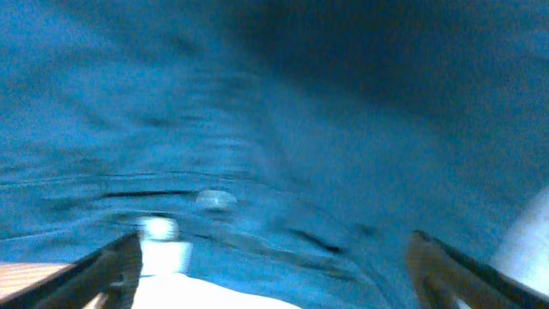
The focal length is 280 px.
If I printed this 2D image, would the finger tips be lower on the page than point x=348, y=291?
No.

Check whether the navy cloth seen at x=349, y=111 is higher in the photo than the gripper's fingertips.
Yes.

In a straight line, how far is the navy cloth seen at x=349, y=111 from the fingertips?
0.147 m.

